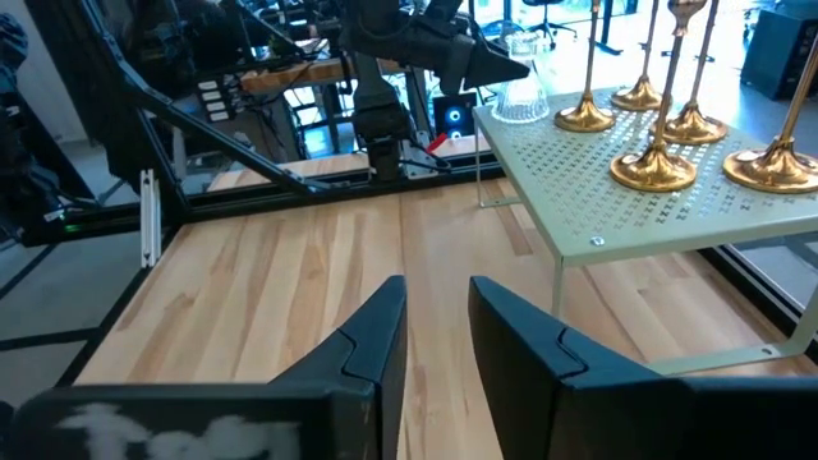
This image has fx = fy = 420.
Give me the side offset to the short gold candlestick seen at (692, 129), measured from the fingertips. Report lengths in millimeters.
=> 263 mm right
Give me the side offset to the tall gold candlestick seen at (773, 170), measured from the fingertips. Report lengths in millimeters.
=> 274 mm right
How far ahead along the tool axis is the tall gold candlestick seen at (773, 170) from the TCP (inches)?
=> 8.6 in
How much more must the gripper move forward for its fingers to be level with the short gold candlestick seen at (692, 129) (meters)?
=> 0.308 m
